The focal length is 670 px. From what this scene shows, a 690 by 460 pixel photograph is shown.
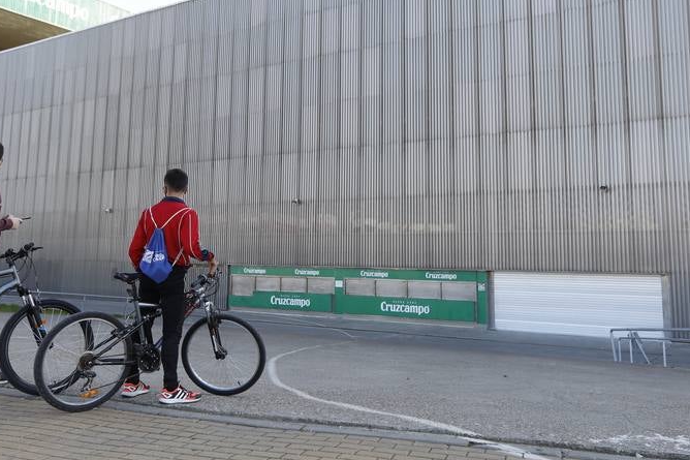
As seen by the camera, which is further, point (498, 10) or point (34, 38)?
point (34, 38)

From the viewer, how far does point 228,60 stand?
25.5 m

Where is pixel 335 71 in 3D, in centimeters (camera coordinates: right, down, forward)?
(-32, -553, 2283)

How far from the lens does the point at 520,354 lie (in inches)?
581

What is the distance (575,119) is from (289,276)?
1070cm

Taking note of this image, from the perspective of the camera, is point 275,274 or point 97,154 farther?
point 97,154

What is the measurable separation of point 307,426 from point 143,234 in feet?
6.74

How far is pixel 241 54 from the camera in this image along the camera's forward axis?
25166 millimetres

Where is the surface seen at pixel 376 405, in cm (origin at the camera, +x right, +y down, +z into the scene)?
(28, 153, 612)

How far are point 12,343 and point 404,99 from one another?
17.0 meters

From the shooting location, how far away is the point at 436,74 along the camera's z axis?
20979 millimetres

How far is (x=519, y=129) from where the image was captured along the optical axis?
19443mm

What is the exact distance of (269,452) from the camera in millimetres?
4478

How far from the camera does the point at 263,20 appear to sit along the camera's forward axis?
24659 millimetres

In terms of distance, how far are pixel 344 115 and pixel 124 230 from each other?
10900mm

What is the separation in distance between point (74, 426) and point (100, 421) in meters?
0.22

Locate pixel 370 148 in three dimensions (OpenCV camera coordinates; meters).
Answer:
(0.85, -2.74, 21.86)

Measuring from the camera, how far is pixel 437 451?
461cm

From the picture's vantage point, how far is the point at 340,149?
22432mm

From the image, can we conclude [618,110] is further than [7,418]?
Yes

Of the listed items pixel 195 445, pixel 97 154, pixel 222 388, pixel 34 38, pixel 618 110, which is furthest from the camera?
pixel 34 38

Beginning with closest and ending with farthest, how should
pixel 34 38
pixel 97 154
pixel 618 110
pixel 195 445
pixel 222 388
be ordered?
pixel 195 445 < pixel 222 388 < pixel 618 110 < pixel 97 154 < pixel 34 38

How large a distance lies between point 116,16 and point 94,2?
9.39ft
